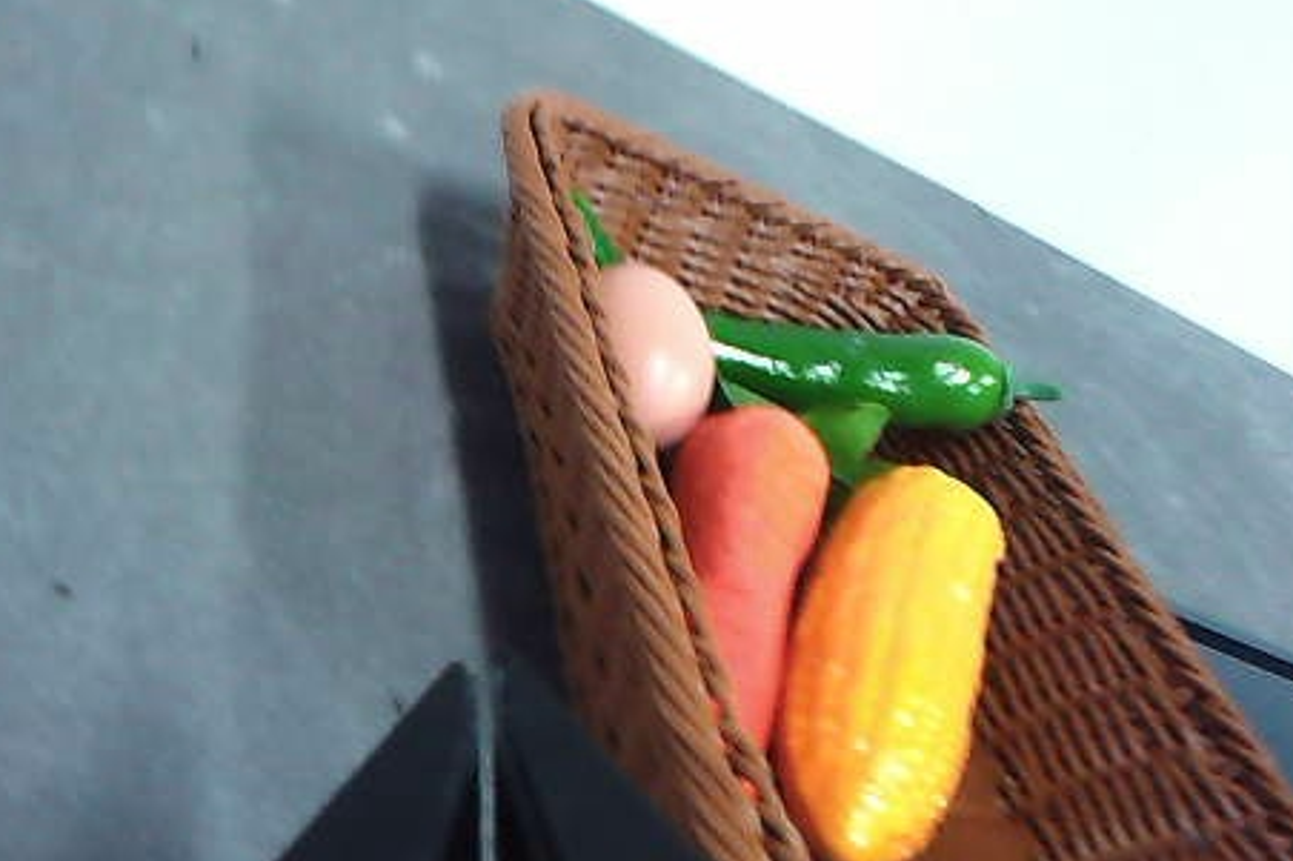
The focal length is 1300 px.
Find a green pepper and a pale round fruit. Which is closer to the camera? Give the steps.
Green pepper: at (865, 376), depth: about 41.8 cm
Pale round fruit: at (656, 353), depth: about 35.8 cm
Comparison: 35.8 < 41.8
Answer: pale round fruit
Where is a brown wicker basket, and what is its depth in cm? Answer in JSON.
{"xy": [1154, 785], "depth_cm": 33.6}
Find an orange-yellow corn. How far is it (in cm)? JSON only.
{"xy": [891, 665], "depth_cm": 29.2}
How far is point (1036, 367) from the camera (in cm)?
68.2
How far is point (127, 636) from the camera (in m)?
0.257
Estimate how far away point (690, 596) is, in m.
0.250
